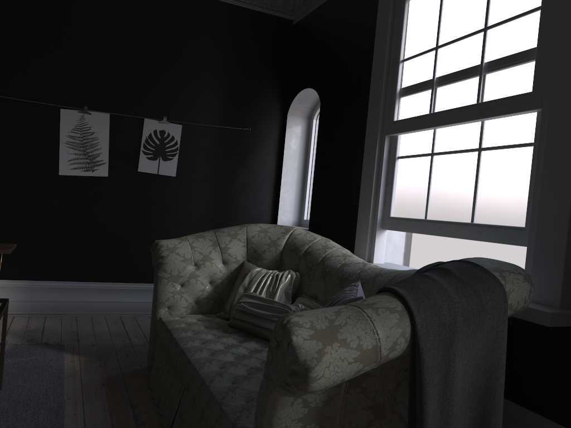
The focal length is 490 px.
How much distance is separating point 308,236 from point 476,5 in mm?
1895

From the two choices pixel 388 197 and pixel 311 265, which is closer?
pixel 311 265

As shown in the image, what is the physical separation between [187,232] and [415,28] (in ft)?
10.5

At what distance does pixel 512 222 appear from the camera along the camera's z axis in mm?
2755

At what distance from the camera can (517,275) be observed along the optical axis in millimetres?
1749

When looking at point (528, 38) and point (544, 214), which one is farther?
point (528, 38)

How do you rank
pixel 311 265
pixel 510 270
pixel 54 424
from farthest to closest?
pixel 311 265, pixel 54 424, pixel 510 270

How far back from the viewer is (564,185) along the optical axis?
2.37m

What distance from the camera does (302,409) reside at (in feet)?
5.11

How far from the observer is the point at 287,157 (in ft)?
19.2

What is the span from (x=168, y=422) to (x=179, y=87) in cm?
377

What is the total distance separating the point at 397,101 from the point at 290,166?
231 cm

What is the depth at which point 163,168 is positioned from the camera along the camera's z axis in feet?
17.6

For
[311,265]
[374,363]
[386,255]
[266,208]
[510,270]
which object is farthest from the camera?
[266,208]

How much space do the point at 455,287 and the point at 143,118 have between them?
4.42m

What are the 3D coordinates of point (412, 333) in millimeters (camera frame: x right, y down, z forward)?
(375, 323, 1453)

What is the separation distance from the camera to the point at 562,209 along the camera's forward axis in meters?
2.36

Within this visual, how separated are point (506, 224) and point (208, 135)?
3622mm

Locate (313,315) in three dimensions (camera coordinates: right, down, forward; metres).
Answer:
(0.08, 0.27, 1.47)

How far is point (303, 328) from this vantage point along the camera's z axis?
141 cm

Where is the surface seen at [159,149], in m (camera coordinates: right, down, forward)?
(-1.36, -0.80, 5.33)

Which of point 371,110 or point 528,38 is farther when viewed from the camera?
point 371,110

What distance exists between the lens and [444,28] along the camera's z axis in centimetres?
330
